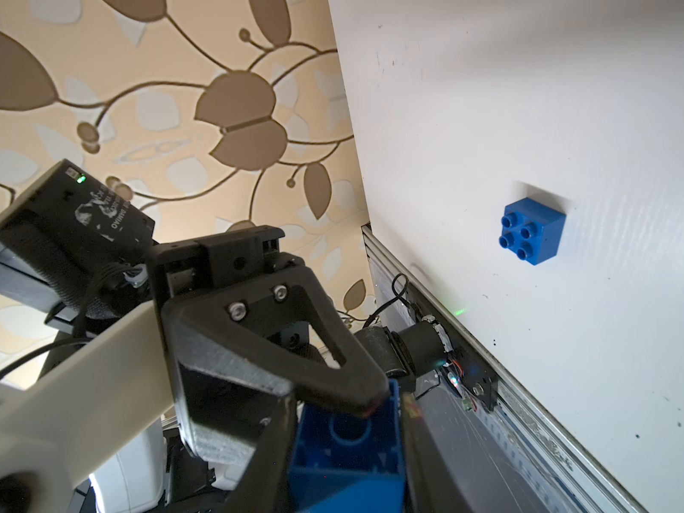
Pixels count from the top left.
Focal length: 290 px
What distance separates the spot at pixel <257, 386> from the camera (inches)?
4.0 in
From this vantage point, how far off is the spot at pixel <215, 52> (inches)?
17.8 in
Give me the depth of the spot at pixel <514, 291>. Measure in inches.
9.5 in
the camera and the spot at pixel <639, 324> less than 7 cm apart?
no
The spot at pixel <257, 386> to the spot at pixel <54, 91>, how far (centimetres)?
56.7 cm
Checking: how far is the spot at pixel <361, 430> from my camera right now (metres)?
0.091 m
